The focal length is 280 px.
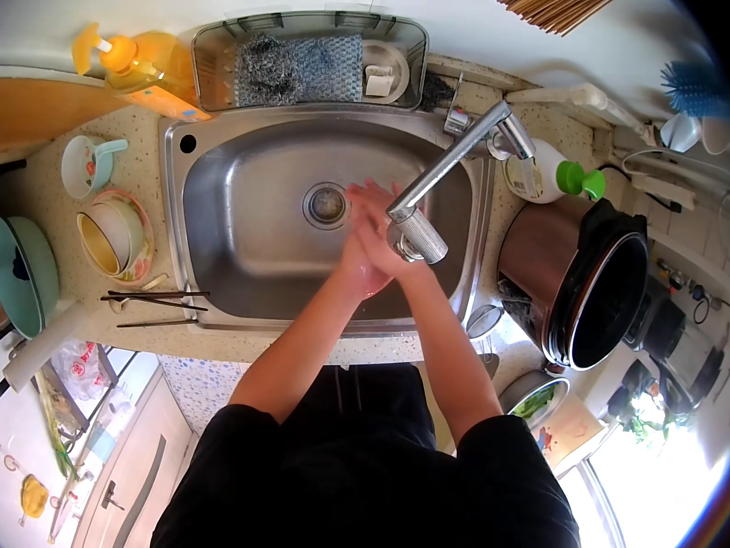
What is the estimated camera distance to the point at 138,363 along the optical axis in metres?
1.203

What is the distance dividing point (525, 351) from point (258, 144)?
794 mm

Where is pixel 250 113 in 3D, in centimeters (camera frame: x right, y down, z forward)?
(-16.7, -24.5, 35.3)

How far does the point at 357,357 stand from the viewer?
0.547m

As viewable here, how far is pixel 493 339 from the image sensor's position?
0.582 m

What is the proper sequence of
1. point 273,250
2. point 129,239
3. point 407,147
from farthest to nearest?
point 273,250 → point 407,147 → point 129,239

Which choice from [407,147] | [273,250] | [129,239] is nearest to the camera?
[129,239]

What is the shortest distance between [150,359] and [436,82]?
193.9 centimetres

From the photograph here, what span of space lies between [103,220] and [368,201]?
0.395 m

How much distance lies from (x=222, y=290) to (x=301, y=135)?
347mm

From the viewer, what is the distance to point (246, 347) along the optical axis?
1.678ft

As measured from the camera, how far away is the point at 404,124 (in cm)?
39.1

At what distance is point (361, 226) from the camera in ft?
1.263

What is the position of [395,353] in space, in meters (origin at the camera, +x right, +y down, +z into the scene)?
(0.065, 0.160, 0.553)

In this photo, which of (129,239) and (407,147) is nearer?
(129,239)

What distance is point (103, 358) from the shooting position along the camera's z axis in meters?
0.695

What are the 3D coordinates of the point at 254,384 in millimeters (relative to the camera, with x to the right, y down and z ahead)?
(-140, 146, 329)

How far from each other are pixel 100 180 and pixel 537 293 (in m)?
0.802

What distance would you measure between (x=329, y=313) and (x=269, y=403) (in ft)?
0.485

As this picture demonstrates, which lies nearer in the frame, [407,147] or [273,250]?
[407,147]

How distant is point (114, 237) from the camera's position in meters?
0.282

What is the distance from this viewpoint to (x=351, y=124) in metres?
0.502
